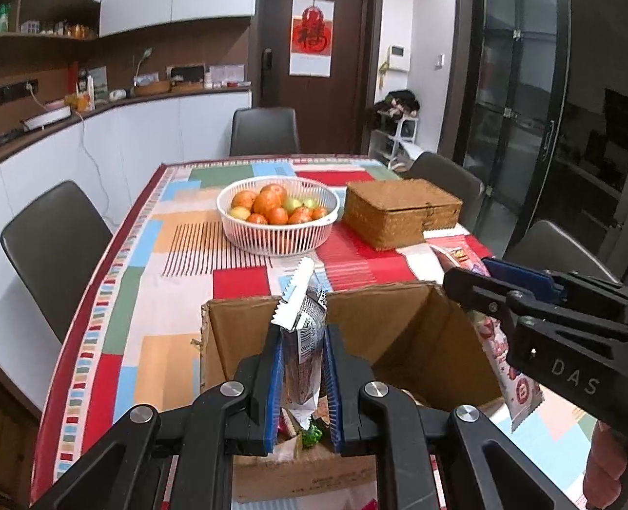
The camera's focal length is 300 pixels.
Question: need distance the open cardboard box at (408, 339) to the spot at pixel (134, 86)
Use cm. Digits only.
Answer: 214

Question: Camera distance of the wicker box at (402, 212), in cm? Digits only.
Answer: 58

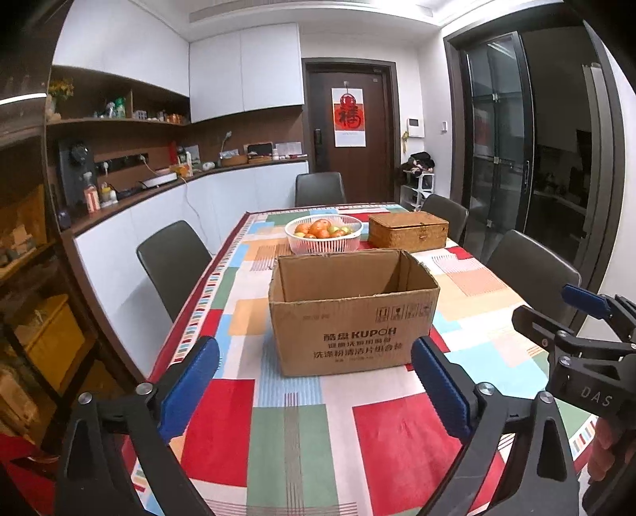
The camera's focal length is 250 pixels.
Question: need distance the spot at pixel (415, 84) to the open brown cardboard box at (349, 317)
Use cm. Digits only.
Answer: 276

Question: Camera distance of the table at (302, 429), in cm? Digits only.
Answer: 29

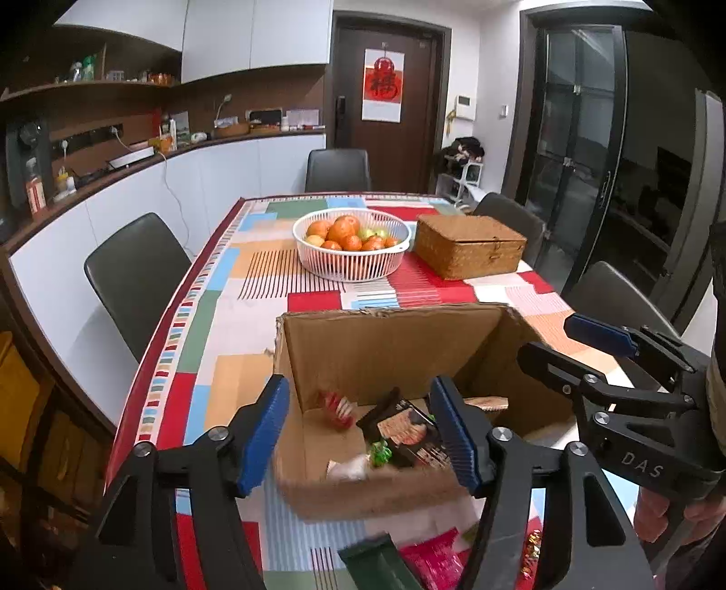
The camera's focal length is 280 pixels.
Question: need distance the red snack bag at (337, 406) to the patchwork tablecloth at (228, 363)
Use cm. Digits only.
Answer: 19

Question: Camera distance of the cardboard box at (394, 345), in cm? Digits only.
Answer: 27

